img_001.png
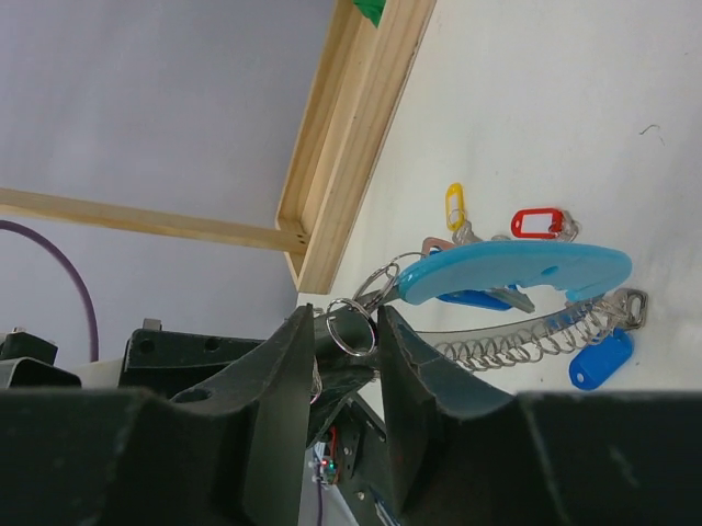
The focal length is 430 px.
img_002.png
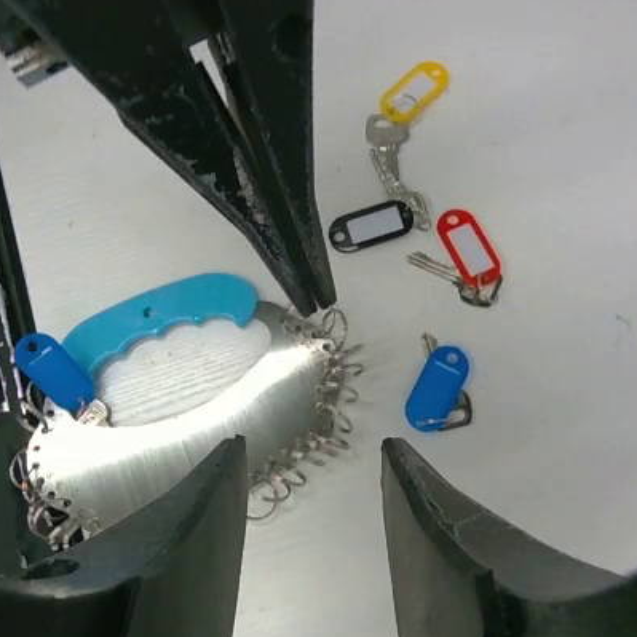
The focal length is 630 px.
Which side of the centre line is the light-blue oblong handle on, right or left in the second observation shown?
left

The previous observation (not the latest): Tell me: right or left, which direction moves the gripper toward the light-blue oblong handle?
right

